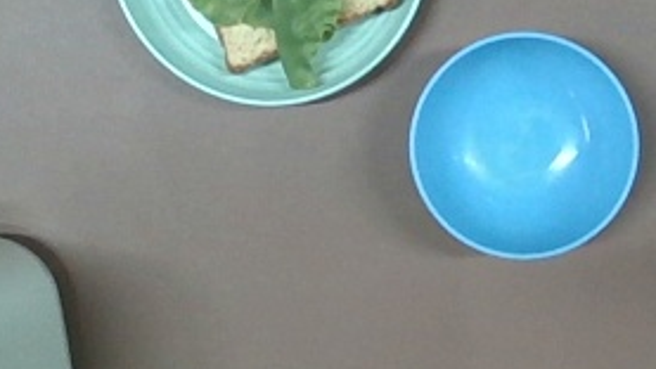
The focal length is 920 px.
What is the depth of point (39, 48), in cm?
59.8
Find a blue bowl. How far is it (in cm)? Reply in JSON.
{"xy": [524, 124], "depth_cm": 59.0}
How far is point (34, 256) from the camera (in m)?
0.60
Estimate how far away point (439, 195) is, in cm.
56.2
